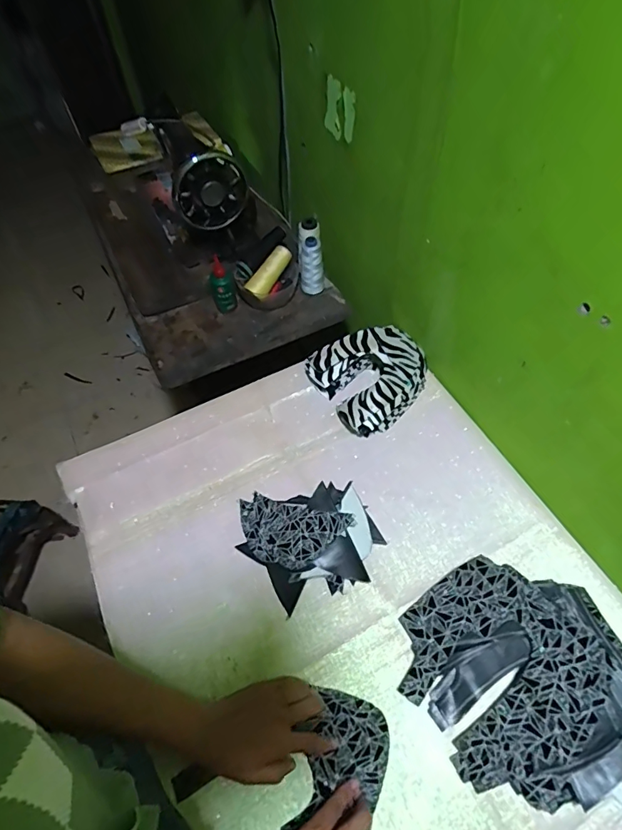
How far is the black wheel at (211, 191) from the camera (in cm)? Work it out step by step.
Endpoints: (211, 151), (211, 231)
True span ≈ 14.6 cm
Span in pixels = 231 - 151 = 80 px
Focal length ≈ 460 px
Depth = focal length * true span / span in pixels = 460 * 14.6 / 80 = 84.0 cm
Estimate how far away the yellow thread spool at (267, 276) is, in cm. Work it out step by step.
Endpoints: (289, 250), (252, 295)
True span ≈ 11.1 cm
Span in pixels = sqrt((289 - 252)^2 + (295 - 250)^2) = 58 px
Depth = focal length * true span / span in pixels = 460 * 11.1 / 58 = 88.0 cm
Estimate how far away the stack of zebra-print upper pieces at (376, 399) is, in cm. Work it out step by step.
Endpoints: (336, 414), (421, 349)
True span ≈ 17.6 cm
Span in pixels = sqrt((421 - 336)^2 + (414 - 349)^2) = 107 px
Depth = focal length * true span / span in pixels = 460 * 17.6 / 107 = 75.7 cm
